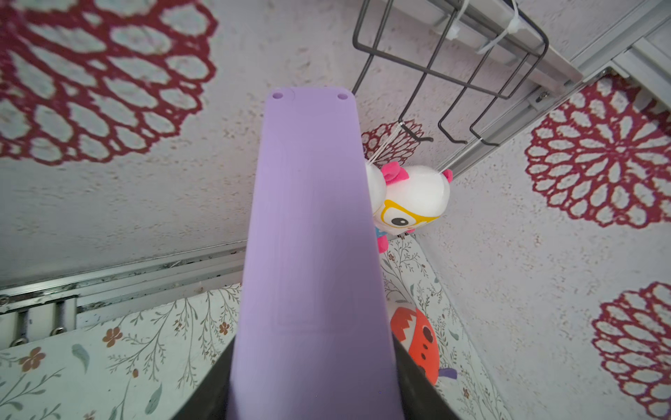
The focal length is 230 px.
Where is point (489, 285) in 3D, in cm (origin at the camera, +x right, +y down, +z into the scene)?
(34.5, 14.7, 47.3)

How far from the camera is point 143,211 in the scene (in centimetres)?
28.3

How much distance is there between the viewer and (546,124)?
378 mm

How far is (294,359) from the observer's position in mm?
74

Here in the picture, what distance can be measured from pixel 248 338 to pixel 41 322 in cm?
34.3

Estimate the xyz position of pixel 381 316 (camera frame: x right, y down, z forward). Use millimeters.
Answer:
(21, 35, 80)

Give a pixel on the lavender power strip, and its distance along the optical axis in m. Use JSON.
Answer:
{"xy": [312, 236], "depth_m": 0.094}

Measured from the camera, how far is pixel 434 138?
0.379m

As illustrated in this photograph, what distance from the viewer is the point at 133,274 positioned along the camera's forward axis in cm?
32.6

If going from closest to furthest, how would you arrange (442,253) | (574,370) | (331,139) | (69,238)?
(331,139) < (69,238) < (574,370) < (442,253)

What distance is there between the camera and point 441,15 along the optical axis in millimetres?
179

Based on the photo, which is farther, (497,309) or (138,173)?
(497,309)

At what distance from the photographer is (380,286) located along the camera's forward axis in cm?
8.5

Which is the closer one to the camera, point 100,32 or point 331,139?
point 331,139

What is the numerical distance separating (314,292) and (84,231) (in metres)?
0.332

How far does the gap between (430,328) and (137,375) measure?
1.242ft

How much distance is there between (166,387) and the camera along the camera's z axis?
0.266 meters

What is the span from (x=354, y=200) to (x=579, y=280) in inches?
19.17
